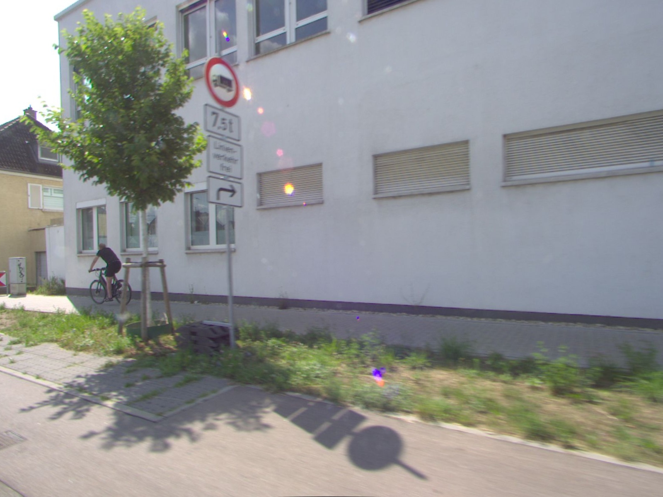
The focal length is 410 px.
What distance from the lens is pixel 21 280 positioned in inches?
627

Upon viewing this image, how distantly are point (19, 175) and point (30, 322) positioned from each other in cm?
1804

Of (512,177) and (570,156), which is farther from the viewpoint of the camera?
(512,177)

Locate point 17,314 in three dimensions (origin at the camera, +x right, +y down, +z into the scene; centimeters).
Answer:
(-798, 161, 1022)

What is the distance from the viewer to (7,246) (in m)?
21.3

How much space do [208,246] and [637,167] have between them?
9.77 meters

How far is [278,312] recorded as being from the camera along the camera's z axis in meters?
9.09

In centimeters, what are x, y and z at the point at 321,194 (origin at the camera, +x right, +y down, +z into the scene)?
(-23, -119, 944)

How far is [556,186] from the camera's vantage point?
22.6 ft

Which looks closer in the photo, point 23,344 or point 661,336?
point 661,336

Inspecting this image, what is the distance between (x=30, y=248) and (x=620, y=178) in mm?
26352

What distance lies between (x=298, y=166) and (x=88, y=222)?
397 inches

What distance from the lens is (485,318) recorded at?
24.3ft

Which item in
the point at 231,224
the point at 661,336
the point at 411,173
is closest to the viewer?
the point at 661,336

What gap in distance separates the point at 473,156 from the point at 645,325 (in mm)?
3764

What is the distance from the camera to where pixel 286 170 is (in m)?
9.91

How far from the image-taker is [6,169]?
2110 cm

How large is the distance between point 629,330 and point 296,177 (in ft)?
23.2

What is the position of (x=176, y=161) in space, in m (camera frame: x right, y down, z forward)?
(-2.44, -1.31, 6.41)

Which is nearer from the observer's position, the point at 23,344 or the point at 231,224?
the point at 23,344

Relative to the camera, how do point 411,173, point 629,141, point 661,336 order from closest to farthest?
point 661,336 → point 629,141 → point 411,173

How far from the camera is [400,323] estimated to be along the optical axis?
24.3ft

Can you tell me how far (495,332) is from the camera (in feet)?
21.0
